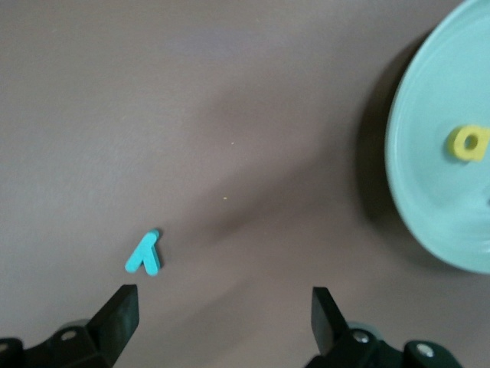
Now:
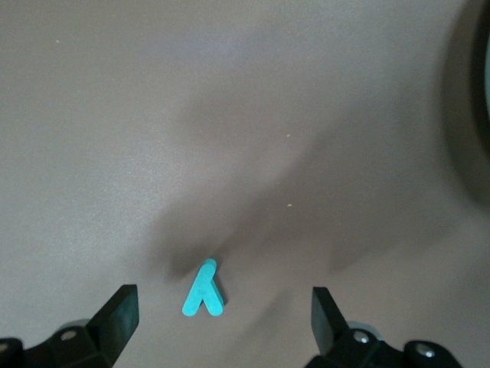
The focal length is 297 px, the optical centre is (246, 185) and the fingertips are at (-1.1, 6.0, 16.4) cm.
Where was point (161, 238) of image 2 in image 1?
[117, 206]
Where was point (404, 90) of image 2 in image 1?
[330, 122]
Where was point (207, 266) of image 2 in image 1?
[151, 234]
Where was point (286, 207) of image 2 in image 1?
[222, 200]
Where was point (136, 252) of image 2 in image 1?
[94, 215]
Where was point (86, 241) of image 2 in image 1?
[54, 198]
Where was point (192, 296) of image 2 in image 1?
[135, 256]
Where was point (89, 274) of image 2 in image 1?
[52, 226]
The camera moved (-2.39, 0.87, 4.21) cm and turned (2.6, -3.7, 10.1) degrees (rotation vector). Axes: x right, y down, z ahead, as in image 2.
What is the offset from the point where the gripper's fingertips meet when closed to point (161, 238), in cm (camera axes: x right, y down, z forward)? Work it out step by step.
Match in image 1: (117, 206)
Lens distortion: small
Corrected for the turn = (117, 206) rotated by (-2.6, 3.7, -10.1) degrees = (145, 239)
Disparity in x = 145 - 161 = -16 px
Pixels from centre = 145 - 246 = -101 px
Depth = (focal length * move right - pixels from centre * move ahead) / disparity = (297 * (-2.39) - (-101) * 4.21) / (-16) = (-709.83 - (-425.21)) / (-16) = -284.62 / (-16) = 17.8 cm
Right of the camera = (x - centre x) * depth / focal length = (161 - 246) * 17.8 / 297 = -5.1 cm
Down from the camera = (y - centre y) * depth / focal length = (238 - 185) * 17.8 / 297 = 3.2 cm
From the fingertips = (right, down, depth) - fingertips = (-5.1, 3.2, 17.8) - (-1.1, 6.0, 16.4) = (-4.0, -2.8, 1.4) cm
Is that point where the fingertips would close? no
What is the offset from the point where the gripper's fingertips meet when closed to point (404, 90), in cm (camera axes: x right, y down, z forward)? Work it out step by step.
Match in image 1: (330, 122)
Lens distortion: small
Corrected for the turn = (330, 122) rotated by (-2.6, 3.7, -10.1) degrees = (339, 119)
Disparity in x = 339 - 404 = -65 px
Pixels from centre = 339 - 246 = 93 px
Depth = (focal length * move right - pixels from centre * move ahead) / disparity = (297 * (-2.39) - 93 * 4.21) / (-65) = (-709.83 - 391.53) / (-65) = -1101.36 / (-65) = 16.9 cm
Right of the camera = (x - centre x) * depth / focal length = (404 - 246) * 16.9 / 297 = 9.0 cm
Down from the camera = (y - centre y) * depth / focal length = (90 - 185) * 16.9 / 297 = -5.4 cm
From the fingertips = (right, down, depth) - fingertips = (9.0, -5.4, 16.9) - (-1.1, 6.0, 16.4) = (10.1, -11.4, 0.5) cm
Is that point where the fingertips would close? no
